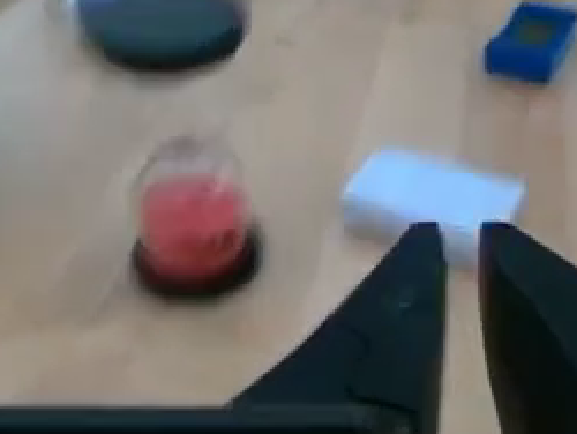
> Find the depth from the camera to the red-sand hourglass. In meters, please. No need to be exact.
0.25 m
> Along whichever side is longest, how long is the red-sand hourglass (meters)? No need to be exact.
0.05 m
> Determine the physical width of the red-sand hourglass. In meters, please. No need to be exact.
0.04 m
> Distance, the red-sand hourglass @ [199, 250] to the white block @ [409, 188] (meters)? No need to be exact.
0.08 m
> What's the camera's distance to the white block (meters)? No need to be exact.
0.28 m
